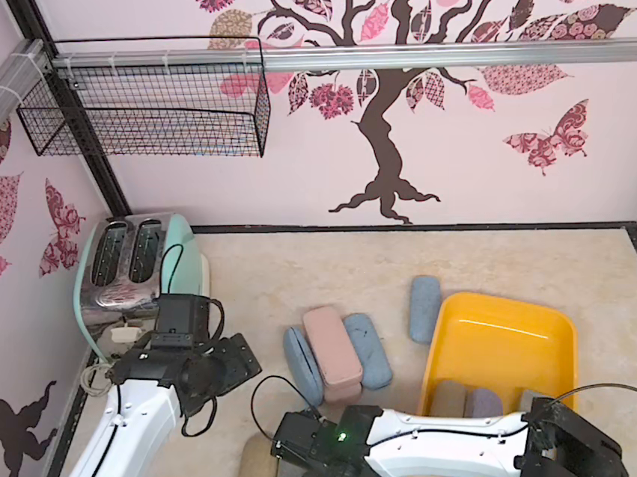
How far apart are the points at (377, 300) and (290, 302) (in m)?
0.178
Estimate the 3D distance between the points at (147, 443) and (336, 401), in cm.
45.8
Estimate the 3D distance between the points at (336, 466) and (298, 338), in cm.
39.9
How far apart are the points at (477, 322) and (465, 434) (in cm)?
53.6
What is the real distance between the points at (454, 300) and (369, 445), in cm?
48.0
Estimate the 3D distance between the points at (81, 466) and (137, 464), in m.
0.047
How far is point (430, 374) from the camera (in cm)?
91.8
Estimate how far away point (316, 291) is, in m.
1.131
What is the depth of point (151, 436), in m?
0.526
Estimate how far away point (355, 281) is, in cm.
114.7
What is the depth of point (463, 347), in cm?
104.8
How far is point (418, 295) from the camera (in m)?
1.084
